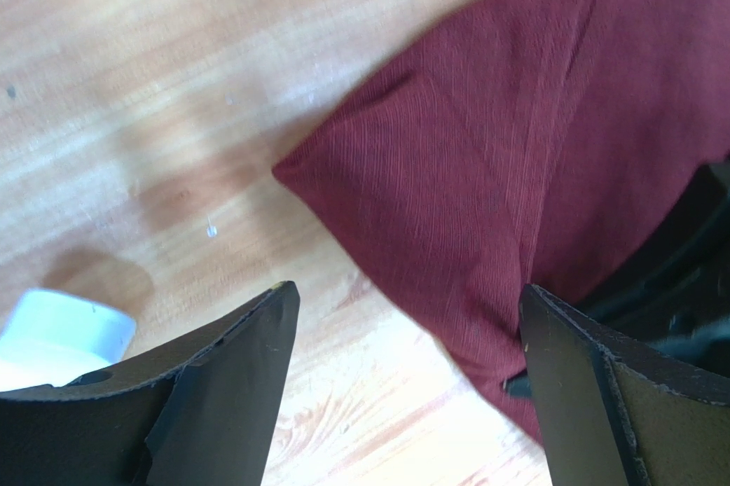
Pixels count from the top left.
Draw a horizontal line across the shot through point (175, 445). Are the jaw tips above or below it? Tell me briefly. The jaw tips appear above point (175, 445) in the shot.
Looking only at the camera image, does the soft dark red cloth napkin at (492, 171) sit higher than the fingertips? yes
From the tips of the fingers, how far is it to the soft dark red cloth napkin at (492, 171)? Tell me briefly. roughly 7.2 centimetres
